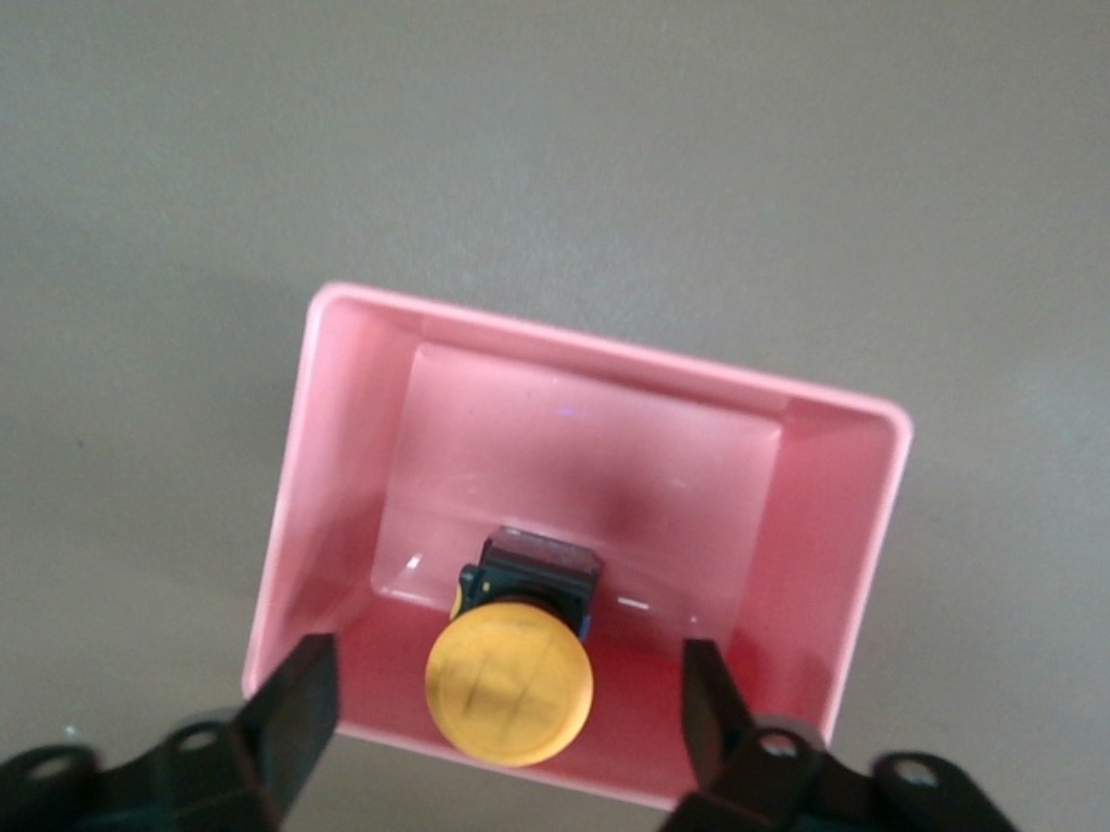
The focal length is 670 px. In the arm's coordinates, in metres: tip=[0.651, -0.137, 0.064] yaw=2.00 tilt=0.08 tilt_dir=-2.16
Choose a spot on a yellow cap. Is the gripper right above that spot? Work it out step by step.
Yellow cap: pixel (507, 676)
Spot straight below the gripper: (515, 662)
Offset right in the picture ≈ 0.000 m
Offset up in the picture ≈ 0.002 m
Picture right, in the arm's axes = (cos(yaw), sin(yaw)) = (cos(2.00), sin(2.00)) = (-0.416, 0.909)
Picture up, in the arm's axes = (-sin(yaw), cos(yaw)) = (-0.909, -0.416)
Move = offset right · picture right + offset up · picture up = 0.000 · (-0.416, 0.909) + 0.002 · (-0.909, -0.416) = (-0.002, -0.001) m
New position = tip + move = (0.651, -0.137) + (-0.002, -0.001) = (0.649, -0.138) m
Length of the move = √((-0.002)² + (-0.001)²) = 0.002 m
Lined up (within 0.02 m)? 0.002 < 0.02, so yes
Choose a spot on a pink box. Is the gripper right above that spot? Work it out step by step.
Pink box: pixel (731, 493)
Spot straight below the gripper: (515, 662)
Offset right in the picture ≈ 0.067 m
Offset up in the picture ≈ 0.031 m
Picture right, in the arm's axes = (cos(yaw), sin(yaw)) = (cos(2.00), sin(2.00)) = (-0.416, 0.909)
Picture up, in the arm's axes = (-sin(yaw), cos(yaw)) = (-0.909, -0.416)
Move = offset right · picture right + offset up · picture up = 0.067 · (-0.416, 0.909) + 0.031 · (-0.909, -0.416) = (-0.056, 0.048) m
New position = tip + move = (0.651, -0.137) + (-0.056, 0.048) = (0.595, -0.089) m
Length of the move = √((-0.056)² + 0.048²) = 0.074 m
Lined up (within 0.02 m)? 0.074 ≥ 0.02, so no
